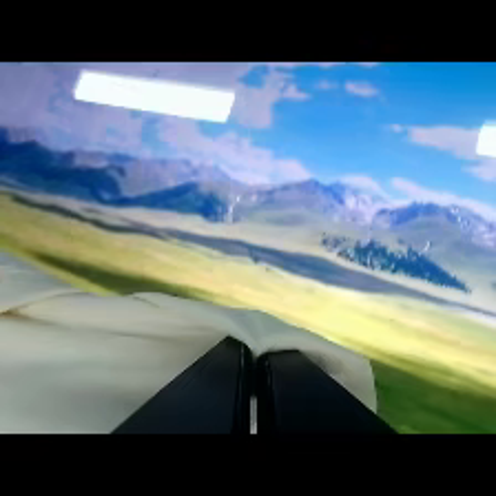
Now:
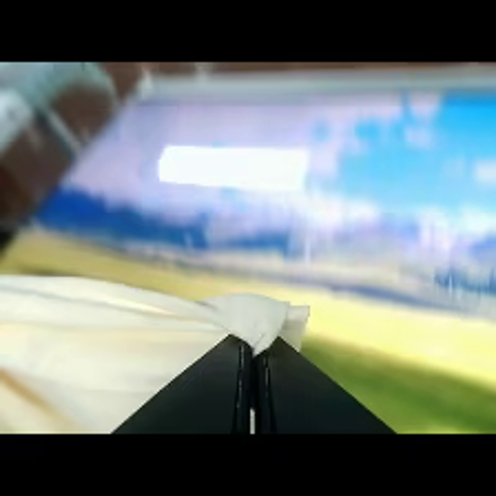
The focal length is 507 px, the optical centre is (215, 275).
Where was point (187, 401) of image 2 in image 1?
on the gripper
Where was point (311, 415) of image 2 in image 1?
on the gripper
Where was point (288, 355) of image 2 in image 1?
on the gripper
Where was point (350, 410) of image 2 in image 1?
on the gripper
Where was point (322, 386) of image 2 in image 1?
on the gripper
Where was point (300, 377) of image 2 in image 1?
on the gripper
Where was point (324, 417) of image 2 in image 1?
on the gripper
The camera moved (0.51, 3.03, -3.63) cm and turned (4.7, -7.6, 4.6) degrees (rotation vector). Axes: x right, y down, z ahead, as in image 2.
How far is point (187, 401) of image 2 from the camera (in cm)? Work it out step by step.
Match in image 1: it moves with the camera, so can't triangulate
Estimated depth ≈ 11.6 cm
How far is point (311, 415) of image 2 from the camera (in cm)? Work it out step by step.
Match in image 1: it moves with the camera, so can't triangulate
Estimated depth ≈ 11.2 cm
